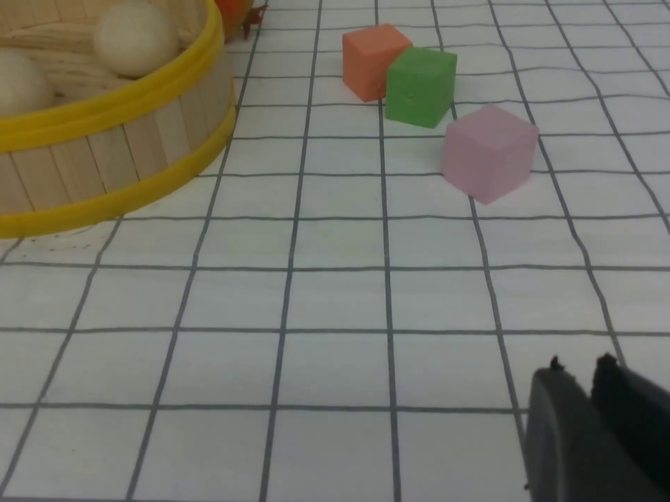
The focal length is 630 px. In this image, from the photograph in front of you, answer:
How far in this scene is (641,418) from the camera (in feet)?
0.300

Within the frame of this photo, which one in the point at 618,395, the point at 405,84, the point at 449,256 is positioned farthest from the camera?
the point at 405,84

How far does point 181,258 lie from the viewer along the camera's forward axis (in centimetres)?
31.9

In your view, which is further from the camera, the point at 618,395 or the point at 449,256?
the point at 449,256

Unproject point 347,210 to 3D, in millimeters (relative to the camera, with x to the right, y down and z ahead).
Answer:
(7, -22, 342)

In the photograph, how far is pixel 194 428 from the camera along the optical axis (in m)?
0.247

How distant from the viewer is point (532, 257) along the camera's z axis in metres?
0.308

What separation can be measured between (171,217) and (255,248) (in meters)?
0.056

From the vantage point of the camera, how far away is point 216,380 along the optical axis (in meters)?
0.263

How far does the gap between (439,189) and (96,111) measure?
182 millimetres

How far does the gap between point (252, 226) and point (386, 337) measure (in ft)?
0.335

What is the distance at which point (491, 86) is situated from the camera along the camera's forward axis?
431mm

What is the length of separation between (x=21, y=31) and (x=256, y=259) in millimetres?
286

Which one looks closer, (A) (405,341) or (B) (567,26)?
(A) (405,341)

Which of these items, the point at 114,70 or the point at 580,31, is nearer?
the point at 114,70

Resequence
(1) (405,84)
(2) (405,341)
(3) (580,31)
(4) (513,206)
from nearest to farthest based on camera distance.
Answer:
1. (2) (405,341)
2. (4) (513,206)
3. (1) (405,84)
4. (3) (580,31)

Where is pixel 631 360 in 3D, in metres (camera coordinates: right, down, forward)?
(0.121, 0.045, 0.261)

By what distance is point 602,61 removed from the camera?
0.447 meters

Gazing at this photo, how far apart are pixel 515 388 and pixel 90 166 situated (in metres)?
0.230

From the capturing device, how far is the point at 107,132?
1.039ft

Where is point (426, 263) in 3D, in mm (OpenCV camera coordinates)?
(45, 6, 308)

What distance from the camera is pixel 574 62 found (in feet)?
1.469

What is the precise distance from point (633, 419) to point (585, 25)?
1.540 feet
